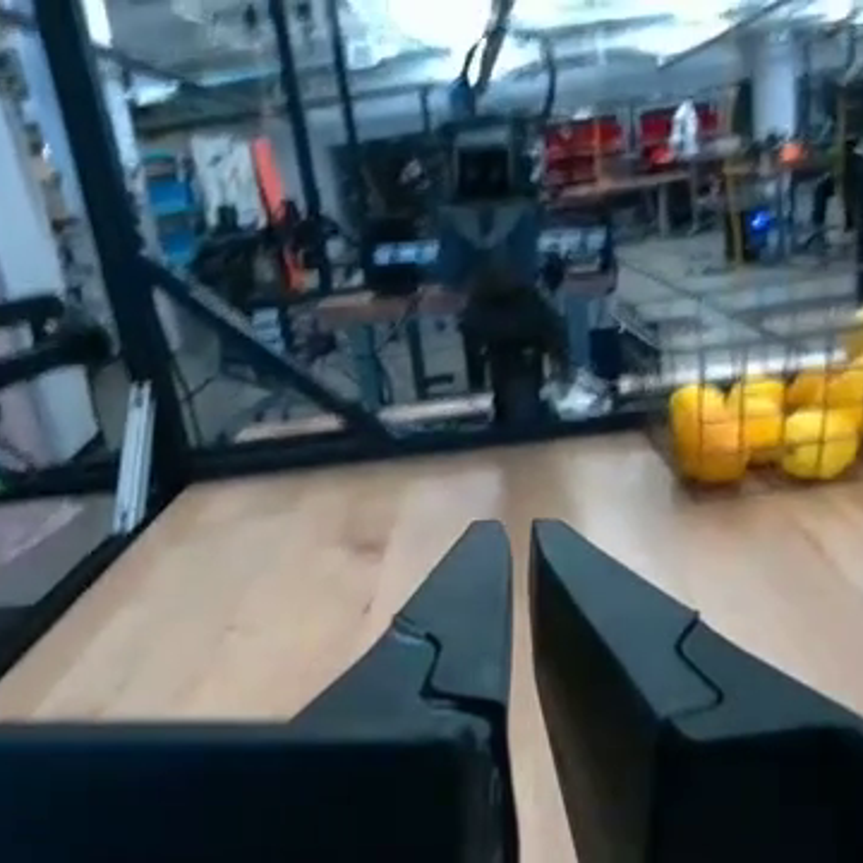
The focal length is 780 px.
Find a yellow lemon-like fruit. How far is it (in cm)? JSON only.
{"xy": [821, 451], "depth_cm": 56.1}
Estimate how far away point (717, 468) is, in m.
0.57
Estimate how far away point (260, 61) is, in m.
3.83
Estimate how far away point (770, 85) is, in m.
4.18
